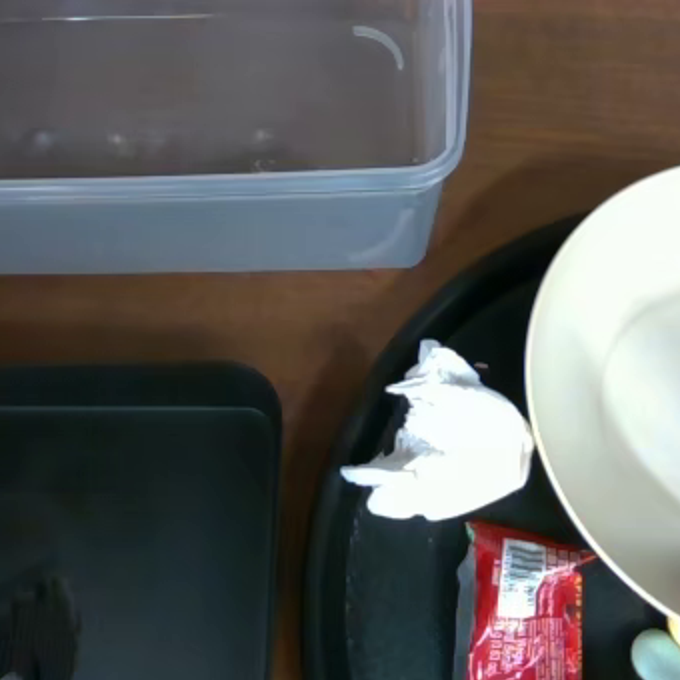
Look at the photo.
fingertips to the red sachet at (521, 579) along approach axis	127 millimetres.
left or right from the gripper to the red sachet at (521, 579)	Right.
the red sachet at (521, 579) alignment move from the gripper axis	Right: 51 millimetres, down: 122 millimetres.
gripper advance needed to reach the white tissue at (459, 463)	144 millimetres.
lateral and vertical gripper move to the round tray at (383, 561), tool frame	Left: 5 millimetres, down: 127 millimetres.
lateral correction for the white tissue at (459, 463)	Right.
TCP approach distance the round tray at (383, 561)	143 millimetres.
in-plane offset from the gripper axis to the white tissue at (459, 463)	Right: 25 millimetres, down: 77 millimetres.
